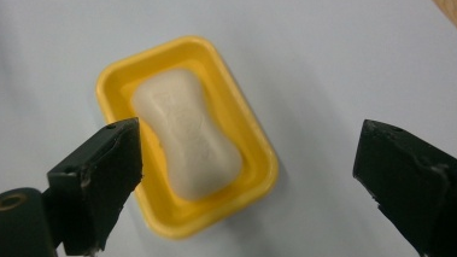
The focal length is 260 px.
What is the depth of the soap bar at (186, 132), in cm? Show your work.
Actual size ≈ 8.7 cm
Edges: (158, 75), (215, 191)
Size in the image = √((215 − 158)² + (191 − 75)²) = 129 px
Distance = focal length × actual size / size in the image = 260 × 8.7 / 129 = 17.5 cm
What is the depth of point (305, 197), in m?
0.203
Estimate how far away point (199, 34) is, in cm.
24.3
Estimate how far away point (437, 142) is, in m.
0.226
